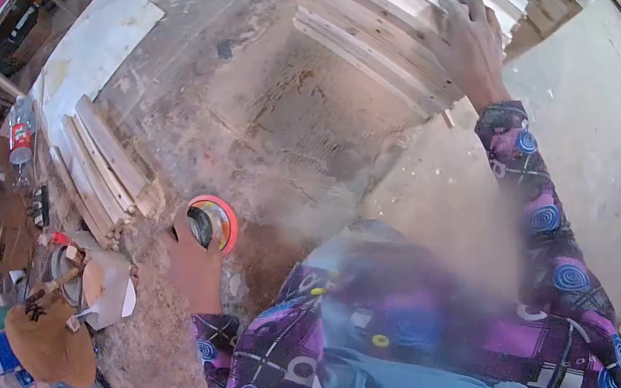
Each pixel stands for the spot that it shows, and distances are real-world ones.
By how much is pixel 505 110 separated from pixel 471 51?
0.077m

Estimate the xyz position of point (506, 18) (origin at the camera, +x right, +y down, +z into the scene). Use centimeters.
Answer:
(27.8, -25.7, 29.6)

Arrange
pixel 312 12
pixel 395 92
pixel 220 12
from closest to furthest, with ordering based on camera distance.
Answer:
pixel 312 12
pixel 395 92
pixel 220 12

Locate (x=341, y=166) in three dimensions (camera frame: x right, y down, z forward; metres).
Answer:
(0.053, -0.047, 0.498)

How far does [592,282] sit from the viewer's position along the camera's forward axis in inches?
6.92

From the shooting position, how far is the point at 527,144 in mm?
261

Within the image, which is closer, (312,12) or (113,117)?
(312,12)

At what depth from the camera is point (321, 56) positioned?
0.524m

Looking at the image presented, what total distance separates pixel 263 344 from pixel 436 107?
0.447 metres

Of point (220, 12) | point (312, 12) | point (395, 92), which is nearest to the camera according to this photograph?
point (312, 12)

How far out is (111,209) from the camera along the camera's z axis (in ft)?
1.576

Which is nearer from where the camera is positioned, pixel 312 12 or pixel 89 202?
pixel 312 12

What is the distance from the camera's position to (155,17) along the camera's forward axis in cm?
55.5

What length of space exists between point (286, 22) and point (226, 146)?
0.285m

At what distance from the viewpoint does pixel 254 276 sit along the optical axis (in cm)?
49.3

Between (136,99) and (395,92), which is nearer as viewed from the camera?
(395,92)

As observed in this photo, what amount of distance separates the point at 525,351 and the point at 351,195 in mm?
380

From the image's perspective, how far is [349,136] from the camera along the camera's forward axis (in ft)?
1.647

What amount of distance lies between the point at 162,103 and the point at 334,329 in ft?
1.817

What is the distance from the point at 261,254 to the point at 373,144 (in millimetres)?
273

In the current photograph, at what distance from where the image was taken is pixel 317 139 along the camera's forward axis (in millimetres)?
508

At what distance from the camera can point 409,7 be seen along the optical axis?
0.308 m

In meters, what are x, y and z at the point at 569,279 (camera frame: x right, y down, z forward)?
(0.246, 0.089, 0.190)
